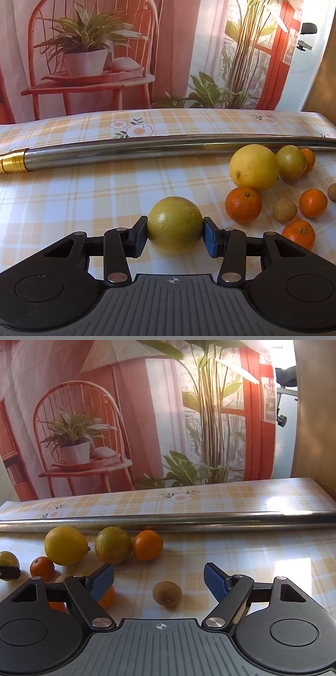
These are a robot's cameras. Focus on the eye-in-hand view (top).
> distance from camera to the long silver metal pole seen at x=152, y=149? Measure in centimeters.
22.6 centimeters
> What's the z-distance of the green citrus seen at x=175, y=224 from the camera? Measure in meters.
0.122 meters
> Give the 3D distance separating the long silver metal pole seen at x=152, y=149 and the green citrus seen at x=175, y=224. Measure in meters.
0.121 meters
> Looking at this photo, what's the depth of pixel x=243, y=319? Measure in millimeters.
38 millimeters
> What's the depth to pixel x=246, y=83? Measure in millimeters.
613 millimeters
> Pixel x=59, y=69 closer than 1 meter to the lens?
Yes
